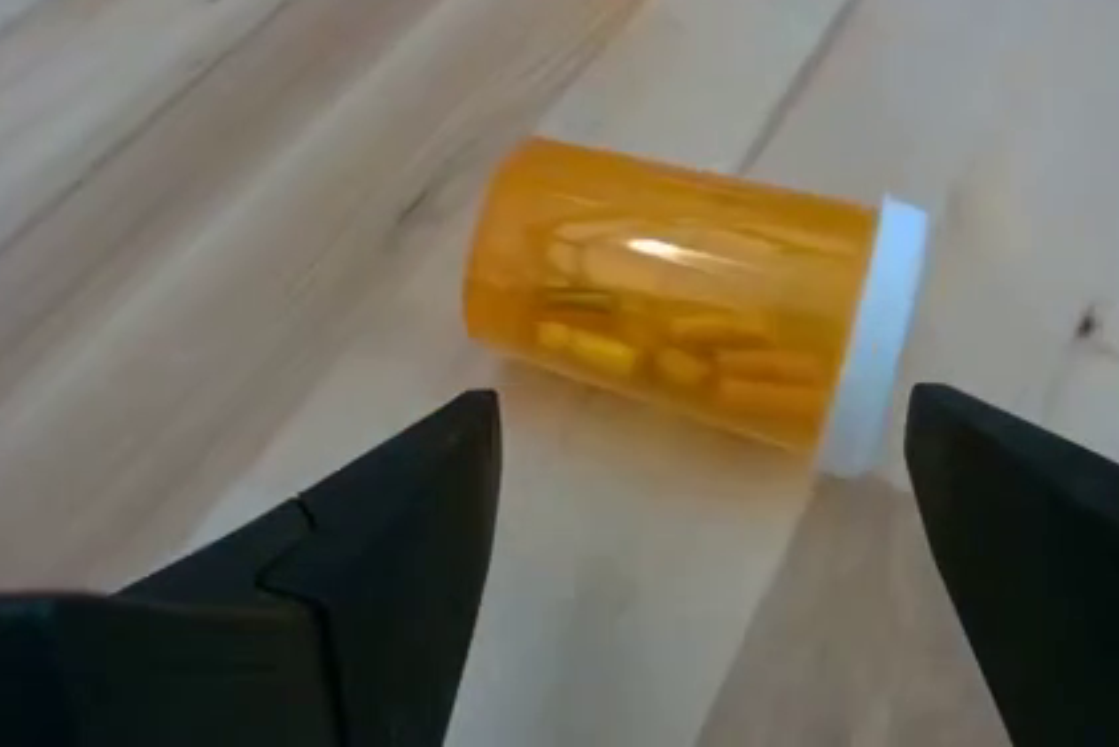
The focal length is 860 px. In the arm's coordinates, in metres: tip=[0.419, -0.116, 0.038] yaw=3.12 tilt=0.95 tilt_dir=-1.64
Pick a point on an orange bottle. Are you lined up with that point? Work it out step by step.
Orange bottle: at (684, 309)
Going straight down, the gripper lands at: (672, 534)
Gap right in the image ≈ 0.000 m
Gap up in the image ≈ 0.023 m
Image right, in the arm's axes = (cos(yaw), sin(yaw)) = (cos(3.12), sin(3.12)) = (-1.000, 0.022)
Image up, in the arm's axes = (-sin(yaw), cos(yaw)) = (-0.022, -1.000)
Move = gap right · image right + gap up · image up = 0.000 · (-1.000, 0.022) + 0.023 · (-0.022, -1.000) = (-0.001, -0.023) m
Goal = tip + move = (0.419, -0.116) + (-0.001, -0.023) = (0.418, -0.139) m
Distance to move = √((-0.001)² + (-0.023)²) = 0.023 m
Lined up (within 0.02 m)? 0.023 ≥ 0.02, so no
